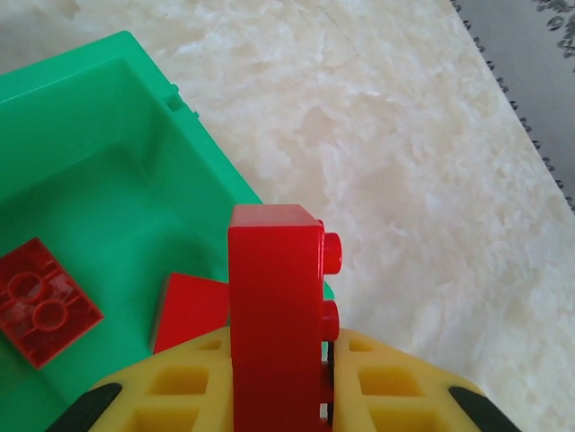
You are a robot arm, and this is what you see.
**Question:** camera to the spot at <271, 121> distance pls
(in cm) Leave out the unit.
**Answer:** 25

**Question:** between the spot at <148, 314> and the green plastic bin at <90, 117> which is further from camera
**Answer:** spot at <148, 314>

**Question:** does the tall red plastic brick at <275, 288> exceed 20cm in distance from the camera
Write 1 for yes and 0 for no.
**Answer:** 0

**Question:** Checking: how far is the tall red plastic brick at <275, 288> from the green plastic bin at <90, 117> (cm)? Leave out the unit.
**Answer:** 14

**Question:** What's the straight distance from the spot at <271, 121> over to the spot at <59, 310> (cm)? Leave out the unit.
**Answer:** 17

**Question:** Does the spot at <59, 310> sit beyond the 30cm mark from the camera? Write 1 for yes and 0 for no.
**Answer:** 0

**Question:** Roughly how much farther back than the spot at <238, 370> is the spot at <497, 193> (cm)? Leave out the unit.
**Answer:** 27

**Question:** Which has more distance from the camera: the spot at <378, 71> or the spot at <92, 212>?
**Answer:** spot at <378, 71>

